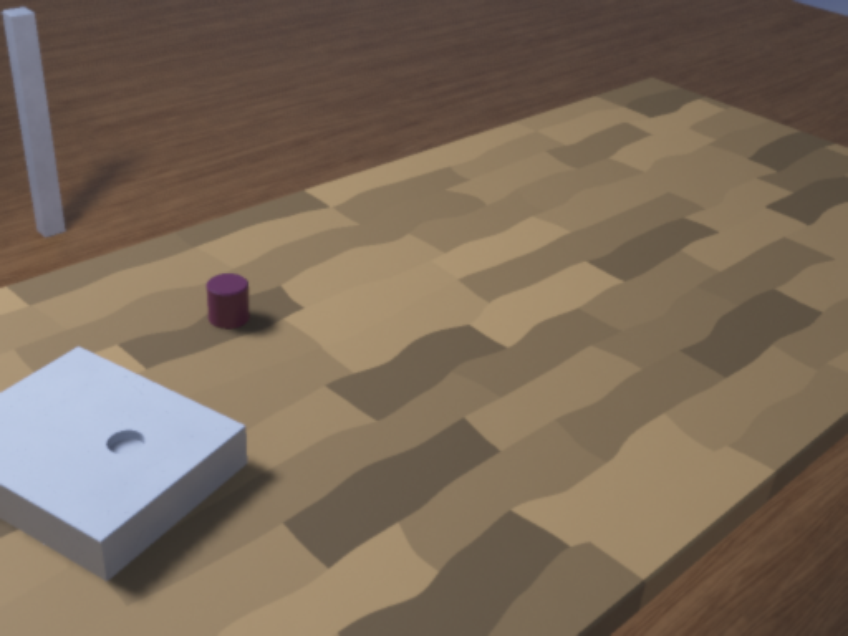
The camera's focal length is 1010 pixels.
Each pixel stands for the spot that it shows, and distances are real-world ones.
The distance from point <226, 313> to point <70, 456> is 21 cm.
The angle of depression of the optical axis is 33 degrees.
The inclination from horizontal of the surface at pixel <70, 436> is 0 degrees.
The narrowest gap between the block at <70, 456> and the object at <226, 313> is 11 cm.
